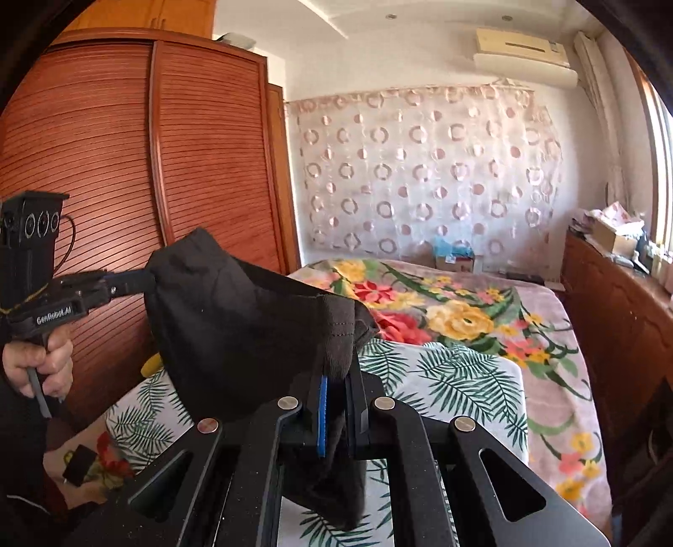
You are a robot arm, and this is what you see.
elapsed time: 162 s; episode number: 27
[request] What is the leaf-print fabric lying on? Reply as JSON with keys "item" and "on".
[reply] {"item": "leaf-print fabric", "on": "bed"}
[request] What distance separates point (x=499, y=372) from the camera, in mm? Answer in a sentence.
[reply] Point (x=499, y=372) is at a depth of 388 millimetres.
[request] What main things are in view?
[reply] Wardrobe, bed, black cloth, grippers, curtain, air conditioner
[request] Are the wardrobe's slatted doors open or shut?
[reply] Shut
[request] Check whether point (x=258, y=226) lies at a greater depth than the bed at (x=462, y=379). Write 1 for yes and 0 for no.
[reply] 1
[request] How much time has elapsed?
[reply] 162 s
